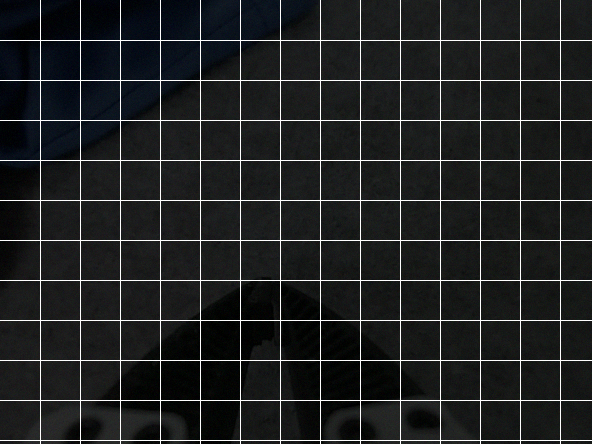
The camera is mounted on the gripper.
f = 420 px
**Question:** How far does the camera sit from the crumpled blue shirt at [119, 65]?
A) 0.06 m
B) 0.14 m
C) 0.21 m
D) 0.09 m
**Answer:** B

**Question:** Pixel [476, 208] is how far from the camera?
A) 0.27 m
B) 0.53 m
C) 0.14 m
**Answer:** C

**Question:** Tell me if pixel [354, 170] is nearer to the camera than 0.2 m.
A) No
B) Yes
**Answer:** B

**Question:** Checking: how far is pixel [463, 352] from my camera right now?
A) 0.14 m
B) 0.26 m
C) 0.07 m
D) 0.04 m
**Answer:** A

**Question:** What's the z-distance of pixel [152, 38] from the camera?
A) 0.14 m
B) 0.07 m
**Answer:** A

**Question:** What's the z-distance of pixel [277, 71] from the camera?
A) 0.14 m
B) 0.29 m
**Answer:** A

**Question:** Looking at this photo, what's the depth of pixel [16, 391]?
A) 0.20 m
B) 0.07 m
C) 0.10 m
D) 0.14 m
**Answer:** D

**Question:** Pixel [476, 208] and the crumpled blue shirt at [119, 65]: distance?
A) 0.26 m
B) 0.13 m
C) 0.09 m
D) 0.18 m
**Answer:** B

